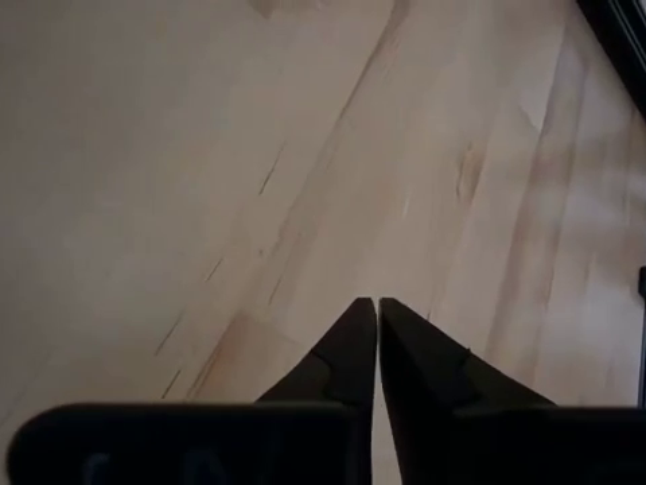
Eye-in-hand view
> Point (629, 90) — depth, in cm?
approximately 40.4 cm
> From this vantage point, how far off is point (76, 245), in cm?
approximately 12.2 cm
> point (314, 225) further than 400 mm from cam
no
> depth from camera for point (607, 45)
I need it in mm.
approximately 379 mm
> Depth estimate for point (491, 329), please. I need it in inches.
approximately 8.9 in
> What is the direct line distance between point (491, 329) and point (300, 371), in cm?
approximately 18.7 cm
